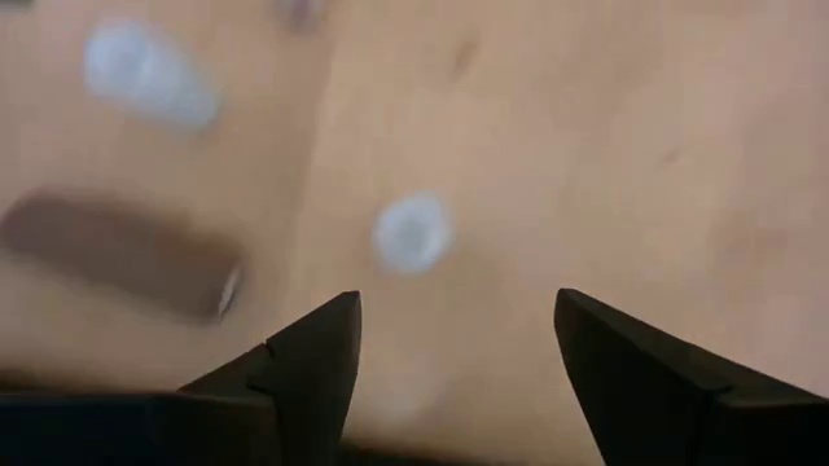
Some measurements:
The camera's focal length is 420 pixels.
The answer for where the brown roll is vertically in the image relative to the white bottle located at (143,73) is down.
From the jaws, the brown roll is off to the left as seen in the photo.
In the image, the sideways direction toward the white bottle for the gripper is left.
